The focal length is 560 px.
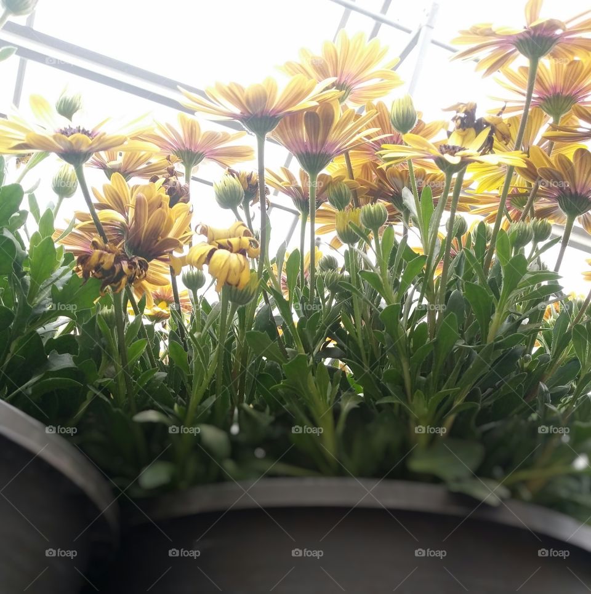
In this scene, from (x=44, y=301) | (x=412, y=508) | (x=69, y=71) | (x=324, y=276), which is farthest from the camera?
(x=69, y=71)

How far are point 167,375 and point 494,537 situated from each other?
8.0 inches

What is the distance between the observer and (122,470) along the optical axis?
26 cm

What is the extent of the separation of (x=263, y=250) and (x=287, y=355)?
63 millimetres

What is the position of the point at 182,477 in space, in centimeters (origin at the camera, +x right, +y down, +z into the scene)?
(-5, 8, 25)

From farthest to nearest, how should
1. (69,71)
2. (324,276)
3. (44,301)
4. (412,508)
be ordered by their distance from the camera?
(69,71)
(324,276)
(44,301)
(412,508)

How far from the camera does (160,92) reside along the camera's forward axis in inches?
101

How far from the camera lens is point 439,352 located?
29cm

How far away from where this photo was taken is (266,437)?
255mm

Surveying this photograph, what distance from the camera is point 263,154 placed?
33 centimetres

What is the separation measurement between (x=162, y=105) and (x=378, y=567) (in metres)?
2.70

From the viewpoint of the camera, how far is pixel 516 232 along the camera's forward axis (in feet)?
1.12

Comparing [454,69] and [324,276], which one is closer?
[324,276]

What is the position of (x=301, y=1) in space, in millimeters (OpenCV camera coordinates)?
(28, -1392, 2629)

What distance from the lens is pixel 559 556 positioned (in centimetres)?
23

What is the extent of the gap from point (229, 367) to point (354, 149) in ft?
0.63

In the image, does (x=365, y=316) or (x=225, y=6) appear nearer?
(x=365, y=316)

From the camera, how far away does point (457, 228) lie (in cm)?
40

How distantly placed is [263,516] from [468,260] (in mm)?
199

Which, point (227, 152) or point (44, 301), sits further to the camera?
point (227, 152)

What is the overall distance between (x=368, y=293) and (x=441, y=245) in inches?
2.2

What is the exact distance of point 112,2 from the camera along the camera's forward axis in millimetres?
2506

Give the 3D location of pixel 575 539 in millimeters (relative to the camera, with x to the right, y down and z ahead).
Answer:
(112, 97, 224)
